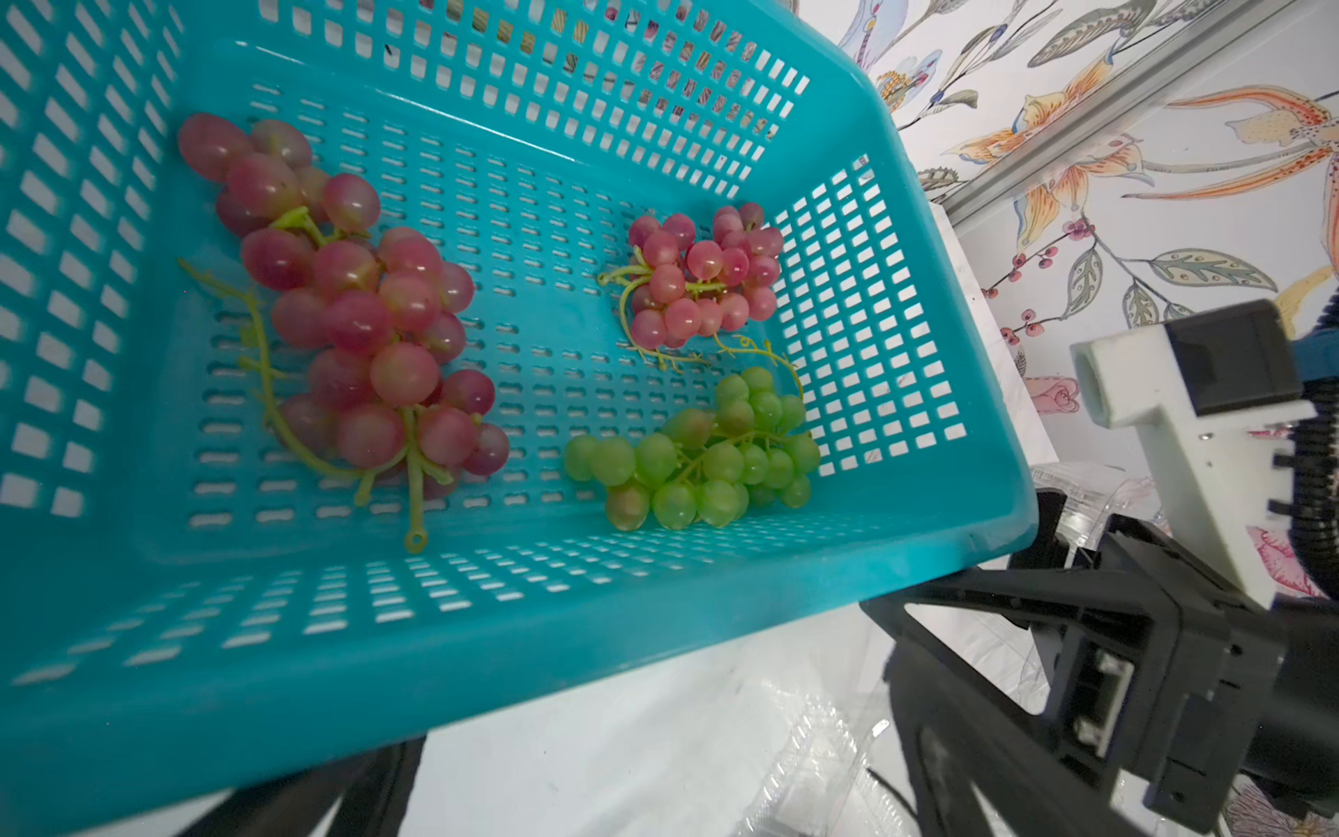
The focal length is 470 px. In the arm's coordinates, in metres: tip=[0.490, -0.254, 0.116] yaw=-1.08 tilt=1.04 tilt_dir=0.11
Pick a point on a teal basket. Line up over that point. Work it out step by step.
Teal basket: at (230, 632)
Where the gripper would land: (658, 673)
Gap right in the picture ≈ -0.073 m
Gap up in the picture ≈ 0.007 m
Picture right, in the arm's axes = (cos(yaw), sin(yaw)) = (cos(-1.08), sin(-1.08)) = (0.471, -0.882)
Picture up, in the arm's axes = (-sin(yaw), cos(yaw)) = (0.882, 0.471)
Move = gap right × picture right + gap up × picture up = -0.073 × (0.471, -0.882) + 0.007 × (0.882, 0.471) = (-0.028, 0.068) m
Target = tip + move = (0.490, -0.254) + (-0.028, 0.068) = (0.462, -0.186) m
Distance to move = √((-0.028)² + 0.068²) = 0.074 m
Lined up before moving (within 0.02 m)? 0.074 ≥ 0.02, so no
